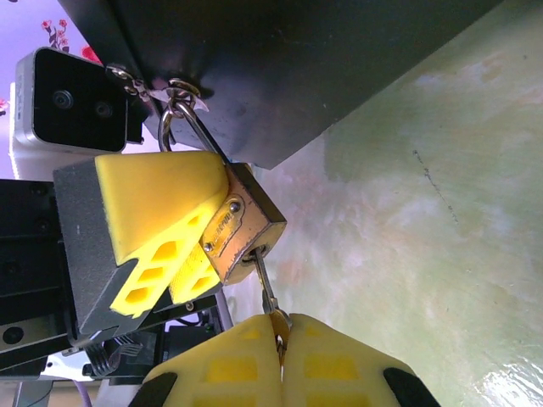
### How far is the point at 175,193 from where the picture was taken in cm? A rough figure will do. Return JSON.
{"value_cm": 10}

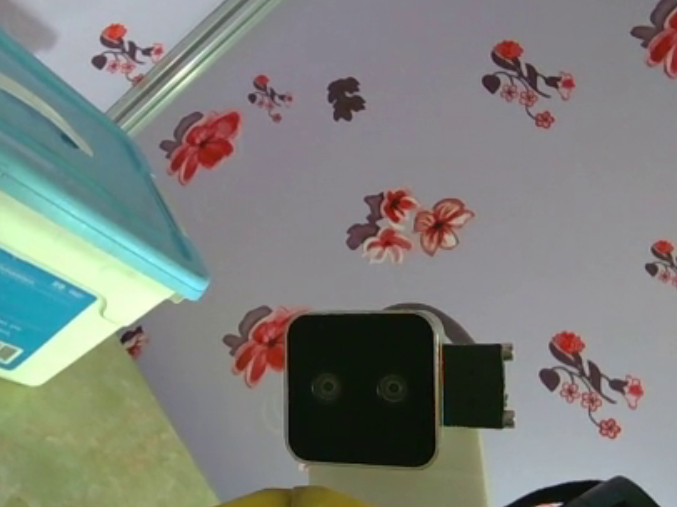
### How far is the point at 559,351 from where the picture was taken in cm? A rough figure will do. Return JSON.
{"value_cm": 72}

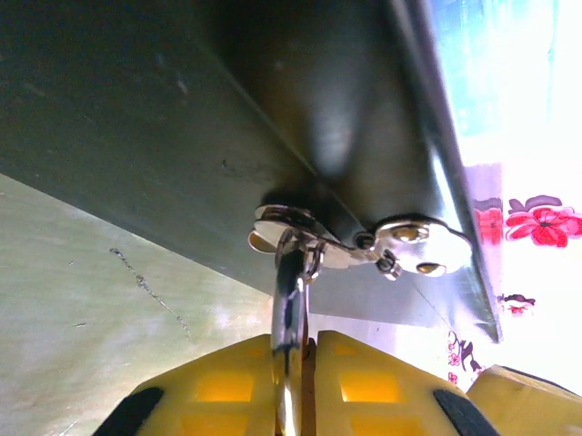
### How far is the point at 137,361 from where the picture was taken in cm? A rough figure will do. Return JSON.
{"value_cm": 10}

